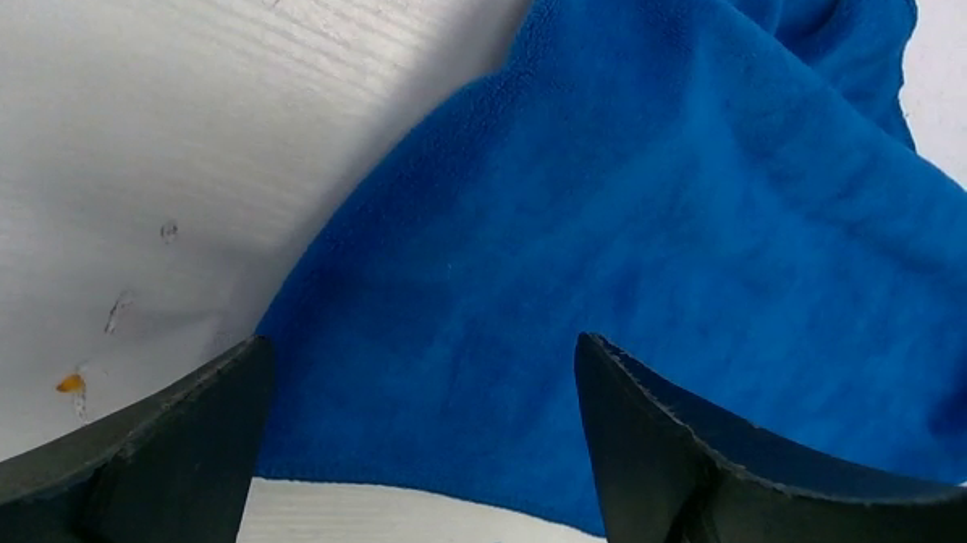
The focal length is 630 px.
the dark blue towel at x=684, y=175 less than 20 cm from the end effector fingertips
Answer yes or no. Yes
